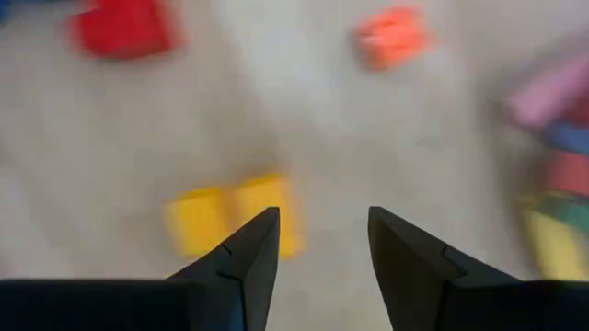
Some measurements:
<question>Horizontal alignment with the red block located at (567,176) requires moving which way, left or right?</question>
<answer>Right!</answer>
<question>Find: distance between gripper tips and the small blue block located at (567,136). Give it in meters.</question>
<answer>0.197 m, roughly.</answer>
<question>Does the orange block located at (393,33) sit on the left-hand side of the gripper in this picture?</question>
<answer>No</answer>
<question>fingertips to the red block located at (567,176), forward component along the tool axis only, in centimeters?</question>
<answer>8.0 cm more.</answer>
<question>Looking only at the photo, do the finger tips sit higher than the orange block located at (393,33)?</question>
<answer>No.</answer>
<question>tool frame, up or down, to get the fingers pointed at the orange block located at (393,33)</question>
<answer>Move up.</answer>
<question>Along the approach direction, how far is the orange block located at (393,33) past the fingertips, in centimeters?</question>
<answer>About 10.6 cm, forward only.</answer>
